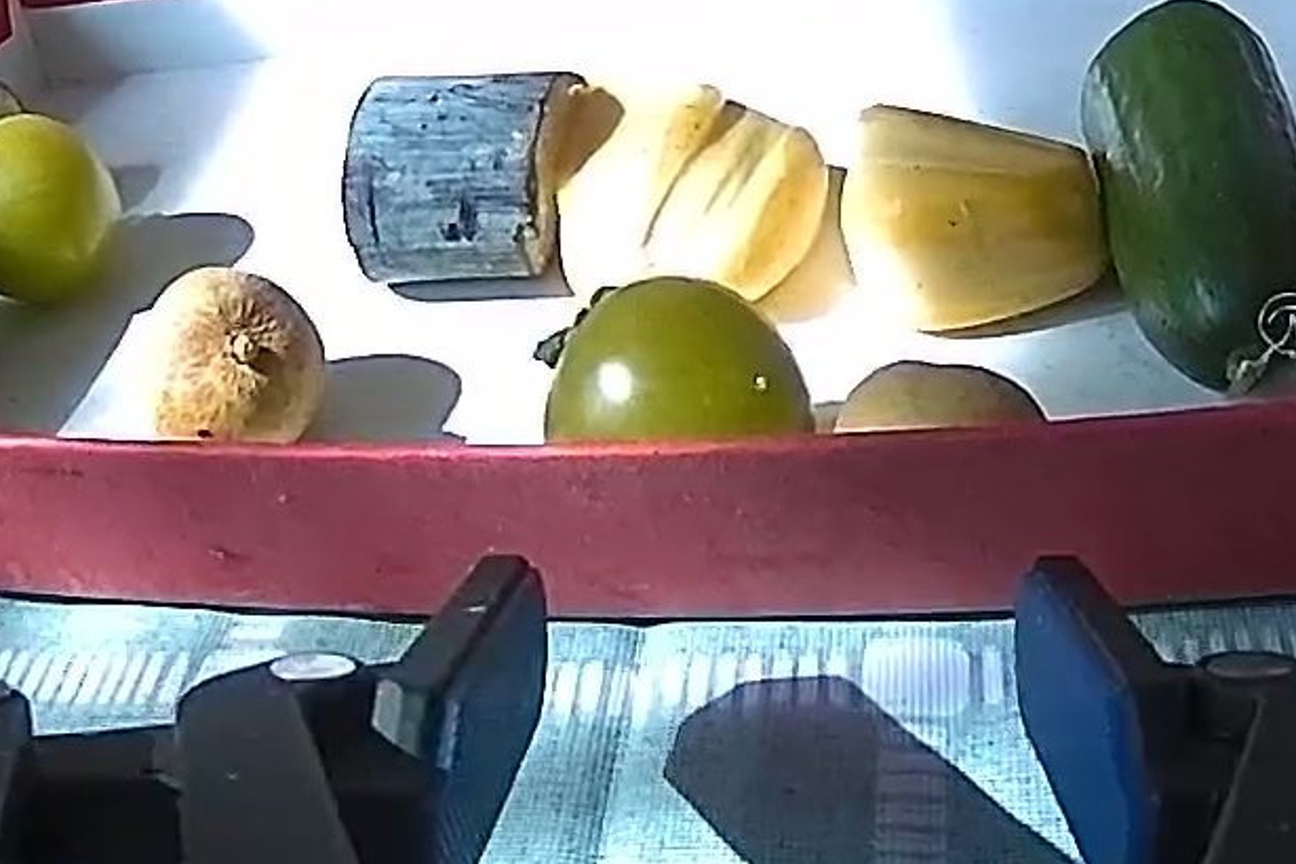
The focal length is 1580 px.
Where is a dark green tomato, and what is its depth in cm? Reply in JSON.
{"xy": [673, 357], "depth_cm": 19.0}
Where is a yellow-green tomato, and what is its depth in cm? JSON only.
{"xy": [30, 194], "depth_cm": 25.6}
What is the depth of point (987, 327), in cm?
23.9
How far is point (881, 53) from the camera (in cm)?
31.7
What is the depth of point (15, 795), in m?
0.076
